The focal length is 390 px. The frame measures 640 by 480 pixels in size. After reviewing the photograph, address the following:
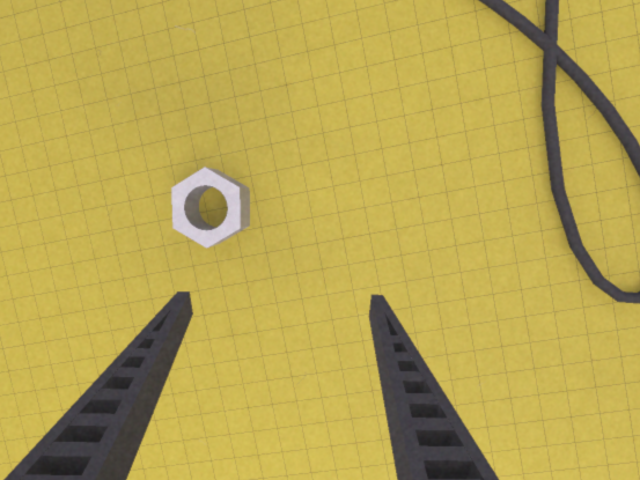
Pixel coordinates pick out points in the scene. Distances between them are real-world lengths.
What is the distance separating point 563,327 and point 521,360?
0.029 m

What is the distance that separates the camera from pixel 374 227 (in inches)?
8.82

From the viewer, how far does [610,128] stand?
207 millimetres

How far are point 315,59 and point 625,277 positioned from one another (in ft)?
0.690

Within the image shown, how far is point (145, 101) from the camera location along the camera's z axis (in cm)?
22.8

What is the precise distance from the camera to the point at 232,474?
250 mm

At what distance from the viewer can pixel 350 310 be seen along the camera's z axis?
0.758 ft

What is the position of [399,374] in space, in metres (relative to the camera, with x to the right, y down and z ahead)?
(0.021, 0.035, 0.103)

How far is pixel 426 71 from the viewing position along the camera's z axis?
212 mm

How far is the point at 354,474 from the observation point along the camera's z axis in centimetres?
24.3

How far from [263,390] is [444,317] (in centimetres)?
11.9

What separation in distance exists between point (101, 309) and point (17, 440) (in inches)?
4.39

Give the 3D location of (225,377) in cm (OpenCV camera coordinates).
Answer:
(-5.9, 8.6, 24.3)

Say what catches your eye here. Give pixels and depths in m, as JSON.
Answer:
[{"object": "nut", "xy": [191, 213], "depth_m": 0.220}]

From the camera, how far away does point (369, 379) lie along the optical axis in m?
0.235
